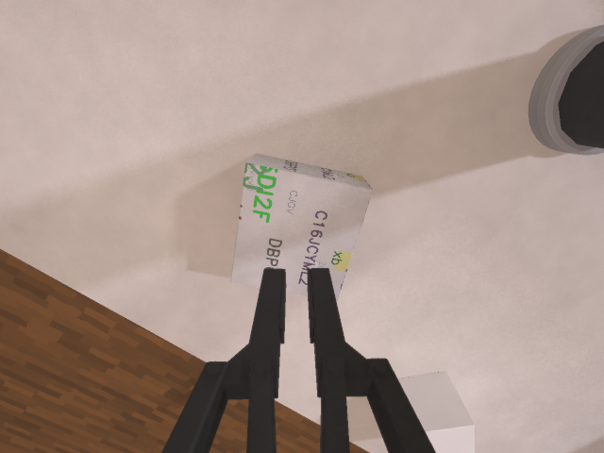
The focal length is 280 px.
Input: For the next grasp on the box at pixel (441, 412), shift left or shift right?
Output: Right, as far as I can tell.
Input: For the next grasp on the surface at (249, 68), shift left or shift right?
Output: Left, as far as I can tell.
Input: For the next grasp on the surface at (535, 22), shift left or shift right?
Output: Right, as far as I can tell.
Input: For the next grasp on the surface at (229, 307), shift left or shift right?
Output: Left, as far as I can tell.
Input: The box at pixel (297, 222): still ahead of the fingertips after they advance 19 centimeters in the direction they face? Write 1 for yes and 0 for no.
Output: 0
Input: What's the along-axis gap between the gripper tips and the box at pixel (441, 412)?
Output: Something like 1.2 inches.
